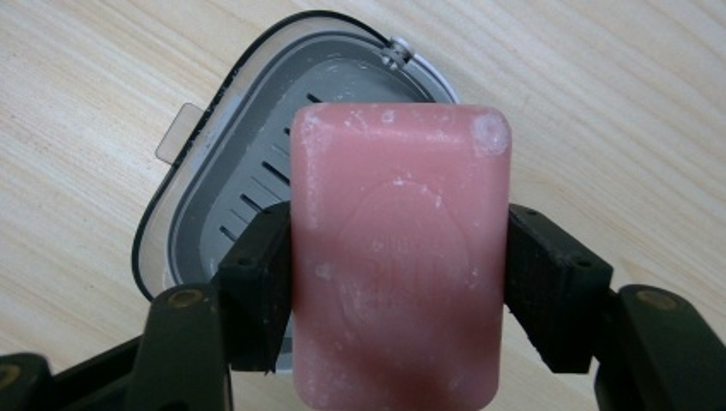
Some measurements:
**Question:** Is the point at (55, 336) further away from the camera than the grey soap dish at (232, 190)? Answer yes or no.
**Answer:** Yes

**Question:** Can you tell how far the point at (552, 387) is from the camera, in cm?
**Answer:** 19.6

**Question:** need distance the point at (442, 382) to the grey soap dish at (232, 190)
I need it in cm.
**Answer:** 11.2

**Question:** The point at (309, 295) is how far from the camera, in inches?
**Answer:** 3.4

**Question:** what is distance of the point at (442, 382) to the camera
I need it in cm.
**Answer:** 8.6

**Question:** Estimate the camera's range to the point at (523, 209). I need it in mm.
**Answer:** 94

